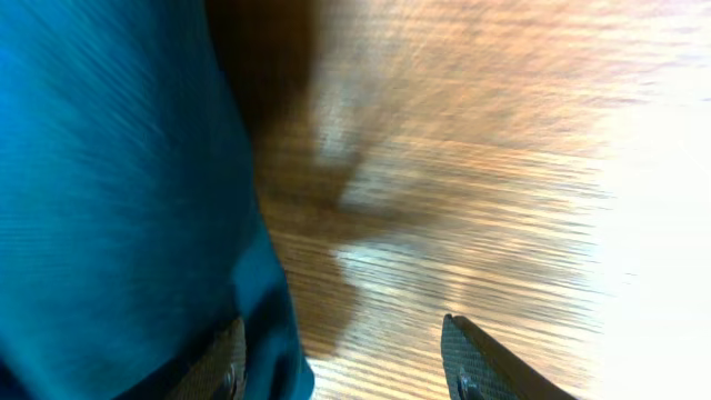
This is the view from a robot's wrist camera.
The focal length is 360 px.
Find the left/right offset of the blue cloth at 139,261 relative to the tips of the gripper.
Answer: For the blue cloth at 139,261: 0.042 meters left.
